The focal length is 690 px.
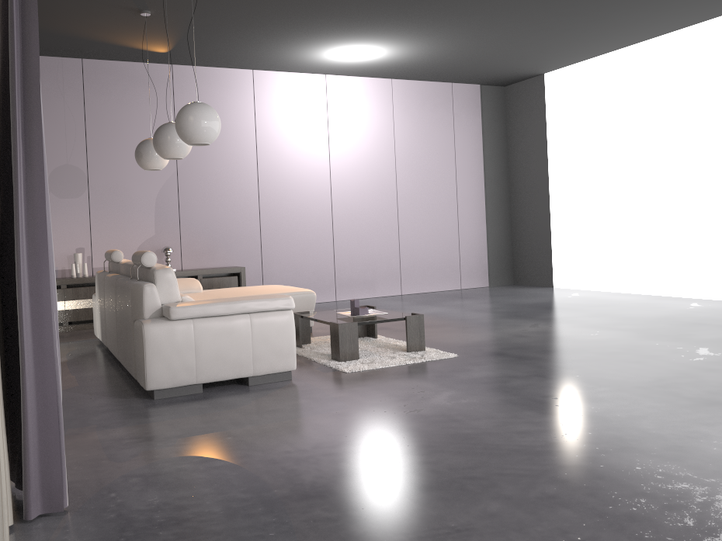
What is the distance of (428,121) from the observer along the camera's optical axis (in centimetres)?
969

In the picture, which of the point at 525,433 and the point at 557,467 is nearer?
the point at 557,467

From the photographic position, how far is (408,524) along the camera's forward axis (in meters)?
2.19

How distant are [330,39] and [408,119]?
246 centimetres

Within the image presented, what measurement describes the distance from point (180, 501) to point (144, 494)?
17cm

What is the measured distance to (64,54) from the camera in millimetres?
7422

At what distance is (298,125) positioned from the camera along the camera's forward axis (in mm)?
8805

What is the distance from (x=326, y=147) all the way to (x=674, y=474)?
7.08 m

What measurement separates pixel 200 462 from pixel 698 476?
190cm

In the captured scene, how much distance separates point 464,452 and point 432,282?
699cm

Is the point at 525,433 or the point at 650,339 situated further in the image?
the point at 650,339

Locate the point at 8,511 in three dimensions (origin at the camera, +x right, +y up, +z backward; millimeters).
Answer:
(-1145, -784, -2269)

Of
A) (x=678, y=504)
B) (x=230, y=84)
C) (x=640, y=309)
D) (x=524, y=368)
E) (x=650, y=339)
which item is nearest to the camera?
(x=678, y=504)

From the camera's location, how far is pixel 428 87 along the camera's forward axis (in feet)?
31.7

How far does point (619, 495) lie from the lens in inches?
92.2

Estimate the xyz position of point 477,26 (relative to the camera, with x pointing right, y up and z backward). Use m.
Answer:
(1.21, 2.55, -7.07)

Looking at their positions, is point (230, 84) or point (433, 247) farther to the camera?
point (433, 247)

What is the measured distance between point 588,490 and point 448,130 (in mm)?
7956

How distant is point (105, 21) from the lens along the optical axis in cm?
635

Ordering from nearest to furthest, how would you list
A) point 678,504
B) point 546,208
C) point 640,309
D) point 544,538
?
point 544,538 < point 678,504 < point 640,309 < point 546,208

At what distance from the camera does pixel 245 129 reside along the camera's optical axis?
27.9 feet

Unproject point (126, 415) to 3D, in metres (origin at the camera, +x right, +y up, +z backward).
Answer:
(-1.25, -0.77, -3.68)

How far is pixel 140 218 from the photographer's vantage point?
7965 mm
